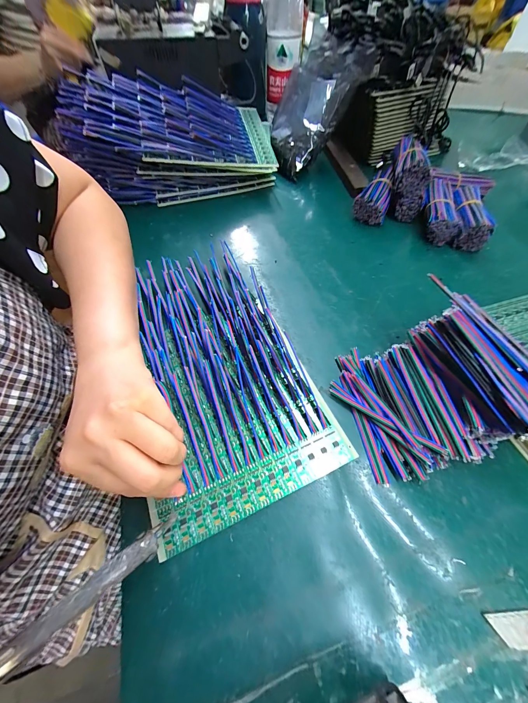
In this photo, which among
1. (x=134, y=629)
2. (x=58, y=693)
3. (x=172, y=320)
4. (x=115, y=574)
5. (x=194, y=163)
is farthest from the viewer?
(x=58, y=693)

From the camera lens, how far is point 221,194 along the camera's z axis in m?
0.427

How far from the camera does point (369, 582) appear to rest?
0.581 ft

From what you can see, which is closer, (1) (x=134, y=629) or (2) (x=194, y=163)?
(1) (x=134, y=629)

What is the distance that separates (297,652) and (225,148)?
0.538 metres

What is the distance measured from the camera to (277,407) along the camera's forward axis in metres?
0.242

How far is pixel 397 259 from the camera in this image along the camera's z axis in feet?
1.167

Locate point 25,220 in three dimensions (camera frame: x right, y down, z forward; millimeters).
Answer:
(-184, -101, 202)

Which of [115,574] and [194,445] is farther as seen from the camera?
[194,445]

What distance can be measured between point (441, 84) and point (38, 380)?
68.7 centimetres

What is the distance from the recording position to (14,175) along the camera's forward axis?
191 millimetres

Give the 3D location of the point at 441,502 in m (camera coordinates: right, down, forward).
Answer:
(0.137, 0.116, 0.202)

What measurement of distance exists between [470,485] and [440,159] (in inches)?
22.96

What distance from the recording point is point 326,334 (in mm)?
287

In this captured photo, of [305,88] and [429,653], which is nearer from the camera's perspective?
[429,653]

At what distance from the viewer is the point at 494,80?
56.6cm

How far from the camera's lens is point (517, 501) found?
0.666 feet

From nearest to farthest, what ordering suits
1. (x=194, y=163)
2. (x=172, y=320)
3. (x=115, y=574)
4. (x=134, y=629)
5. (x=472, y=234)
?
1. (x=115, y=574)
2. (x=134, y=629)
3. (x=172, y=320)
4. (x=472, y=234)
5. (x=194, y=163)

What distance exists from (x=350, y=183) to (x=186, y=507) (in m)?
0.487

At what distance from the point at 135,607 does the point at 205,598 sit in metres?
0.045

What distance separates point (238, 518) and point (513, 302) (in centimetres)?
33.9

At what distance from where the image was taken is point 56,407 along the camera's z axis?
0.723 ft

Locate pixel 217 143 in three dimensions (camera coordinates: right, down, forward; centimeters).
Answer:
(-6.6, -29.9, 37.7)
